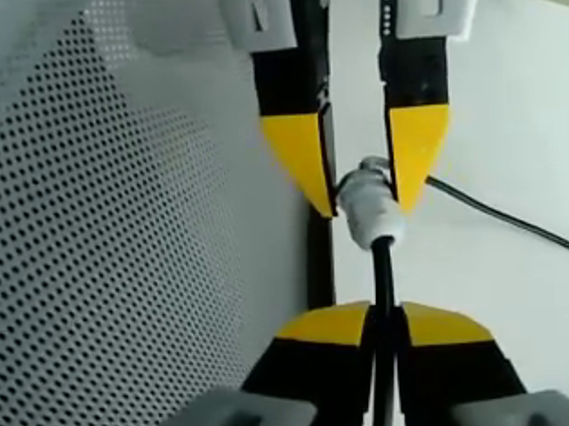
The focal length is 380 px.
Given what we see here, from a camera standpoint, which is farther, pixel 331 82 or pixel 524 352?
pixel 331 82

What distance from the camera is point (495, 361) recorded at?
0.241 ft

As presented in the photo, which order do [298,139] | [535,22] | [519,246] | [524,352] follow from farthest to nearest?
1. [535,22]
2. [519,246]
3. [524,352]
4. [298,139]

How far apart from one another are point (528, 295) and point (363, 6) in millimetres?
395

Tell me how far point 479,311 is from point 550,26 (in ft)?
1.612

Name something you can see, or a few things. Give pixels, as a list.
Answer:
- cable [535,228]

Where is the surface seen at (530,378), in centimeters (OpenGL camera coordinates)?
(17.0, -13.6, -22.6)

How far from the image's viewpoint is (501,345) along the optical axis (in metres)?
0.242

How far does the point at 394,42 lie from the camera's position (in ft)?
0.346

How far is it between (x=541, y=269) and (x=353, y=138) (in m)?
0.203

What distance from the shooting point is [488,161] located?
31.8 cm

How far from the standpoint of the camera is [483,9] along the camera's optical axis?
1.460 ft

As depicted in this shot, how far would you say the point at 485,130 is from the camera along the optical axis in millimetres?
335

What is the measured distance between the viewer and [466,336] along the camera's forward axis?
8.9 centimetres

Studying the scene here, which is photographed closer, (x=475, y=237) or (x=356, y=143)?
(x=475, y=237)

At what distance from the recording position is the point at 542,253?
0.892ft

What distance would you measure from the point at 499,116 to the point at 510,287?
7.57 inches

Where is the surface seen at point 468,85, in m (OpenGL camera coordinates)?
(0.199, 0.138, -0.366)
